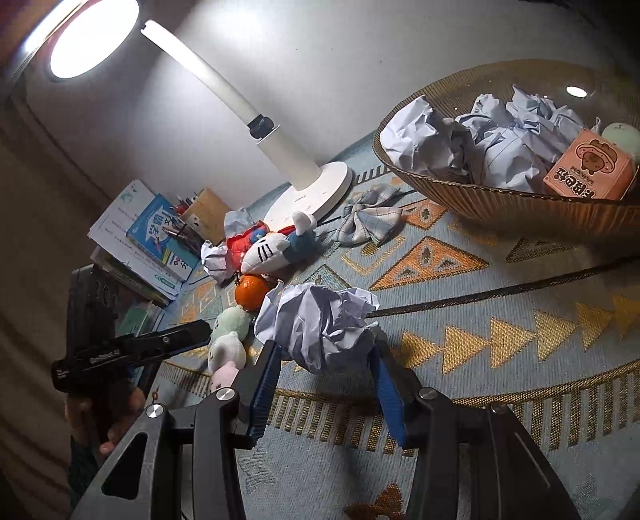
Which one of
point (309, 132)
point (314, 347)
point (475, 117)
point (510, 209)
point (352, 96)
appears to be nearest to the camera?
point (510, 209)

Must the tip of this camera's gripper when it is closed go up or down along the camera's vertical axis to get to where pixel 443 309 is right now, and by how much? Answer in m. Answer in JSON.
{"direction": "up", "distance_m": 0.021}

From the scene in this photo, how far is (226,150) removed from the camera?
39.9cm

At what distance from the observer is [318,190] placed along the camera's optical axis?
0.310m

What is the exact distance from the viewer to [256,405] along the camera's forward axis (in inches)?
2.82

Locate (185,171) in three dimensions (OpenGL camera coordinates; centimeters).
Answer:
(-31.6, 25.6, -45.9)

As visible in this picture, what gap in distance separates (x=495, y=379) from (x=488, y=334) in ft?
0.080

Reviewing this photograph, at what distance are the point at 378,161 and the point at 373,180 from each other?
0.164 ft

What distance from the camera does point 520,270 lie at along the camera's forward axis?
0.109 m

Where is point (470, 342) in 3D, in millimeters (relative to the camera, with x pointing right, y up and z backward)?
(76, -31, -109)

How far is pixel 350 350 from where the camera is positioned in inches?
3.99

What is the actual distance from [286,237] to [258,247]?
3.1 centimetres

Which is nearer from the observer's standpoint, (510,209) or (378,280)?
(510,209)

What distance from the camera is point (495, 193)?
0.066m

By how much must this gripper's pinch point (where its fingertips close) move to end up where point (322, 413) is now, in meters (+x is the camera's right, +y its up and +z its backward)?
(-0.001, -0.044, -0.009)

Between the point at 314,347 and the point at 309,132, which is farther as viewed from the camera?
the point at 309,132

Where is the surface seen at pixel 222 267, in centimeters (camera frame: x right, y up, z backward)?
(-14.4, 2.3, -33.4)

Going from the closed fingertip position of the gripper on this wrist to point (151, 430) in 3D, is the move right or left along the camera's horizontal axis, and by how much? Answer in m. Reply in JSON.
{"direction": "left", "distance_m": 0.052}

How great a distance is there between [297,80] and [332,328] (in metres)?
0.360

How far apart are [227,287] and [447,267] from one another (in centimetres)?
30.2

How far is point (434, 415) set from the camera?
2.39 inches

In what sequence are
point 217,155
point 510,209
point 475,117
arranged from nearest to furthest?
1. point 510,209
2. point 475,117
3. point 217,155

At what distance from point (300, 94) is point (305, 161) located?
114 mm

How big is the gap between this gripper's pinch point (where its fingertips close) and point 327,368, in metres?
0.022

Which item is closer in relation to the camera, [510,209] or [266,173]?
[510,209]

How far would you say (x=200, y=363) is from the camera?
0.892ft

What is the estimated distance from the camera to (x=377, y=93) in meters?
0.264
